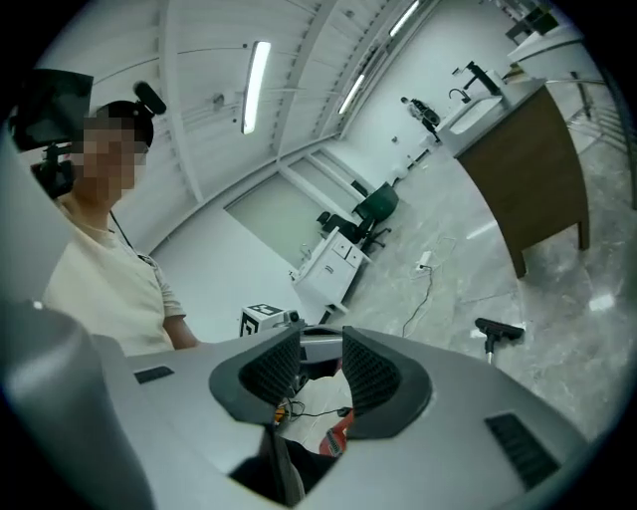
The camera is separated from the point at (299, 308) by 2.13 metres.
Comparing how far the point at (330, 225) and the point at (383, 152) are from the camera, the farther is the point at (383, 152).
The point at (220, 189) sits 2.19 metres from the camera.
